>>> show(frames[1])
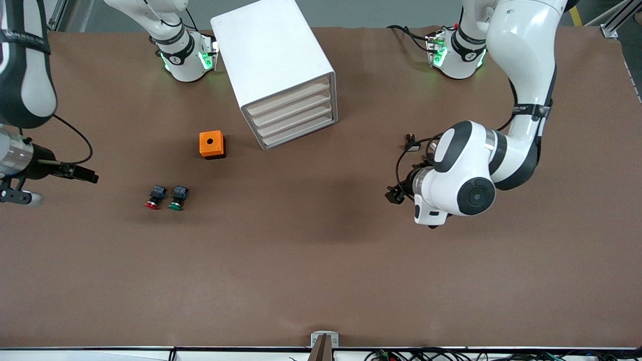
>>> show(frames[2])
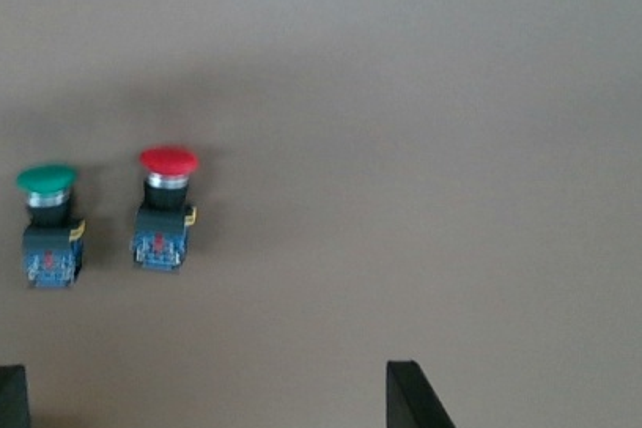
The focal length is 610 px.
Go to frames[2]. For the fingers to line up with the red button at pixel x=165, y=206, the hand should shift 1.6 inches left.
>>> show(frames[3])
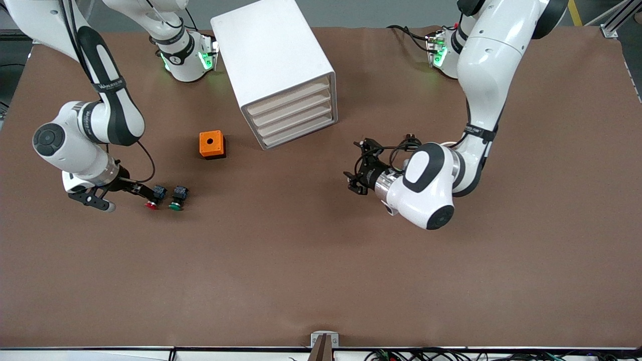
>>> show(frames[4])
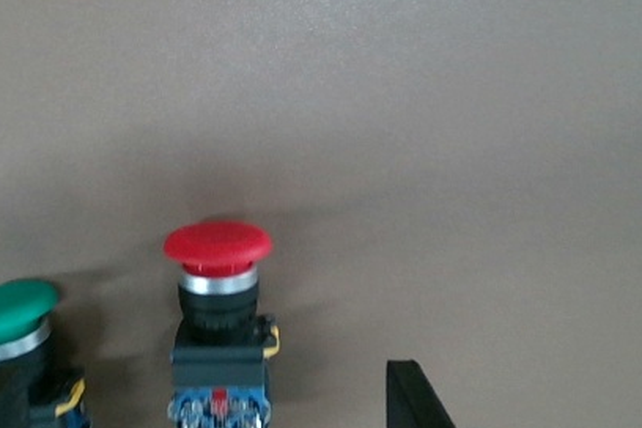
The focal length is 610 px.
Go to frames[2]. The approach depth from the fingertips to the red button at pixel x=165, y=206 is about 9.4 inches.
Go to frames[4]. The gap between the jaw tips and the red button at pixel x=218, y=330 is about 2.1 inches.
